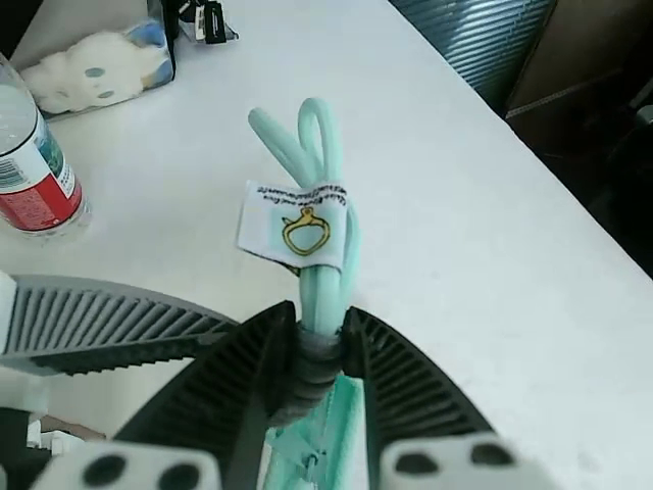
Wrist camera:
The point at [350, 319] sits 5.0in from the camera.
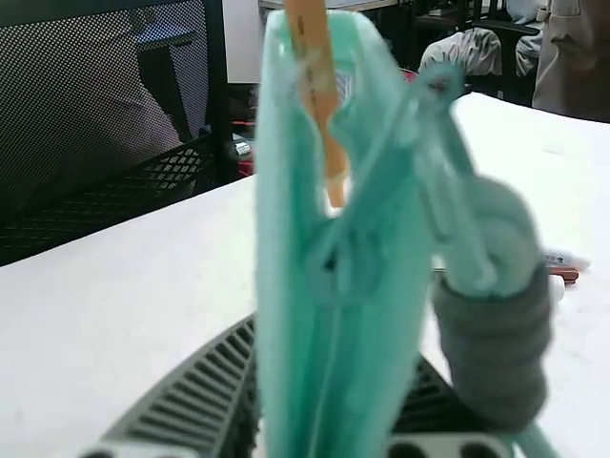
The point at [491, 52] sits 66.8in from the camera.
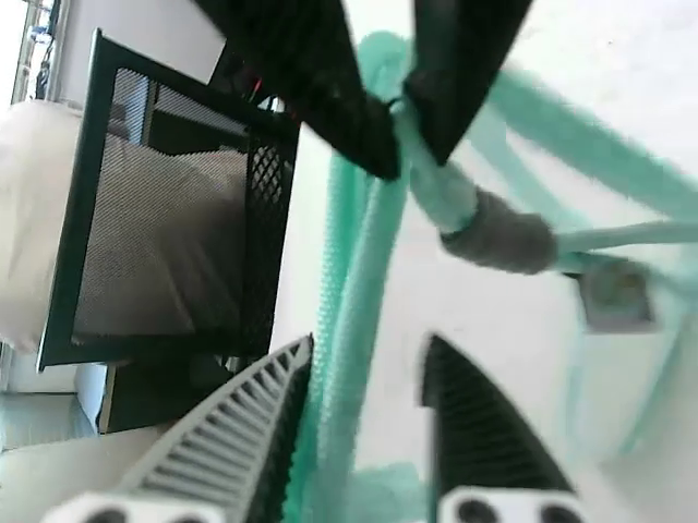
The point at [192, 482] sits 3.2in from the camera.
